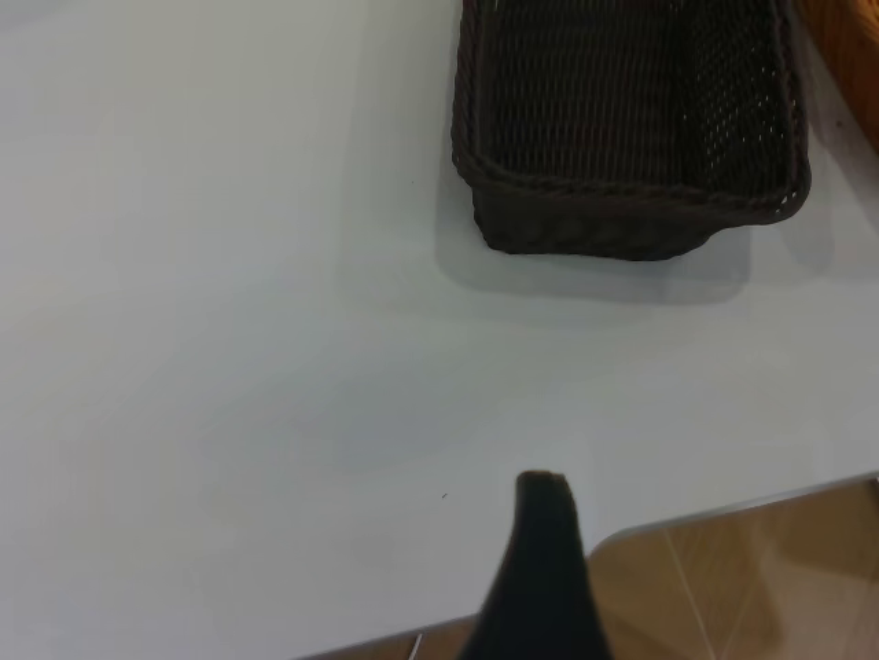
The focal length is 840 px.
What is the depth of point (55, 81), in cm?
61.0
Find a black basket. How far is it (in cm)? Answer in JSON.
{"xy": [632, 138], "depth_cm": 57.9}
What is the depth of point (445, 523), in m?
0.476
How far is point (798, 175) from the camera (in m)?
0.448
